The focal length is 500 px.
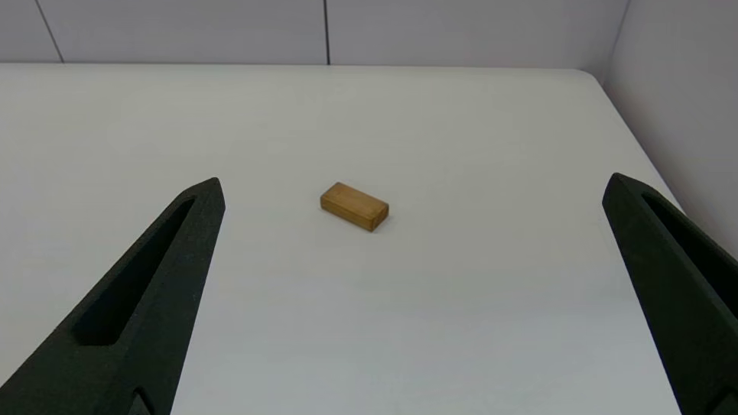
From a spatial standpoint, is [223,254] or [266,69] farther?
[266,69]

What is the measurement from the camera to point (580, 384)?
32.2cm

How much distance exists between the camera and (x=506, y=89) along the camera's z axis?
654 mm

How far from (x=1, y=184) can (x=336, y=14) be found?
0.437 meters

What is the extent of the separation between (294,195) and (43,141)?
1.053ft

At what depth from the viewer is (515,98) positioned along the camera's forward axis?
635 mm

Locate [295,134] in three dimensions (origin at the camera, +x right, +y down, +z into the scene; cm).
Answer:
(-8.4, -8.3, 56.9)

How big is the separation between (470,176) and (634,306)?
19.5cm

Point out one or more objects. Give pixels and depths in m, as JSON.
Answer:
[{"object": "flat rectangular block", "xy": [354, 206], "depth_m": 0.440}]

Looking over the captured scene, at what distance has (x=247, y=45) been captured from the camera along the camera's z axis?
0.693 meters

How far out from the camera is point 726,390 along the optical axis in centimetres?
7.8

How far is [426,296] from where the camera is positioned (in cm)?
38.3

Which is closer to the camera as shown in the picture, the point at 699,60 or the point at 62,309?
the point at 62,309

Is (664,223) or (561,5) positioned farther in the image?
(561,5)

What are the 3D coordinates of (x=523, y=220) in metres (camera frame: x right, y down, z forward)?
(0.141, 0.012, 0.451)

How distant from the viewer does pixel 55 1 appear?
66.0 centimetres

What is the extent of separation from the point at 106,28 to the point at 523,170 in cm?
59.1

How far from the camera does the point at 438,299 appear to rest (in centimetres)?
37.9
